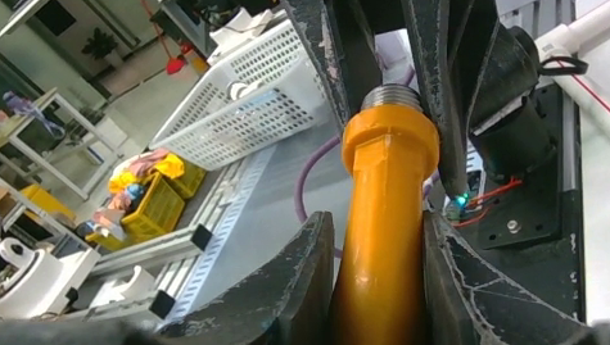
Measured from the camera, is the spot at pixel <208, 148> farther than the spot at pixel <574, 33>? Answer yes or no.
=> yes
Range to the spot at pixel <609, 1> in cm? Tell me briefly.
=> Depth: 52.7 cm.
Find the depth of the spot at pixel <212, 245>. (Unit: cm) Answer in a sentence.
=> The camera is 78.6 cm from the spot at pixel <212, 245>.
